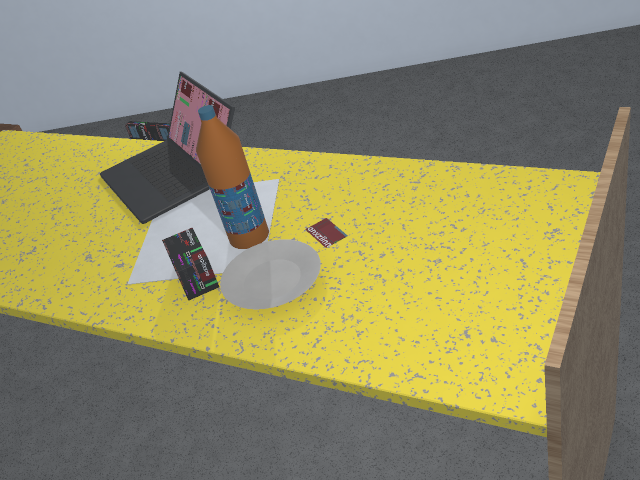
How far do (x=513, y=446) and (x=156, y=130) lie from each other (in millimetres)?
2063

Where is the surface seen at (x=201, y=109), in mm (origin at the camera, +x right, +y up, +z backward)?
(-224, 247, -1423)

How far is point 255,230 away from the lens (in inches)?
61.30

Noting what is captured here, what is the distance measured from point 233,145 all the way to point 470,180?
0.51 m

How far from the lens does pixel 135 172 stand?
6.244ft

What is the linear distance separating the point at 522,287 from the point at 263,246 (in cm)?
52.4

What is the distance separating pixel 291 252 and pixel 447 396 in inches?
18.93

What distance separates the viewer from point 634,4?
359.5 centimetres

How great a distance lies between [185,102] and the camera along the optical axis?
1.91m

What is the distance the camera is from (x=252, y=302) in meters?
1.42

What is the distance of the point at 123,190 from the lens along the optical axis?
1.85m

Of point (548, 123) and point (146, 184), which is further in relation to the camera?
point (548, 123)

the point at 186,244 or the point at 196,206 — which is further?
the point at 196,206

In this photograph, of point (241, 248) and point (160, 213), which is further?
point (160, 213)

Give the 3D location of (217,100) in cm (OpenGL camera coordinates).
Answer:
(-24.2, 33.0, -177.8)

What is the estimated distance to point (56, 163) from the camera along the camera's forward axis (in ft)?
6.75

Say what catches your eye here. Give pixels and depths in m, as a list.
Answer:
- bottle (230, 181): 1.472 m
- box (190, 263): 1.450 m

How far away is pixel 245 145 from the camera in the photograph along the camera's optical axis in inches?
139.80
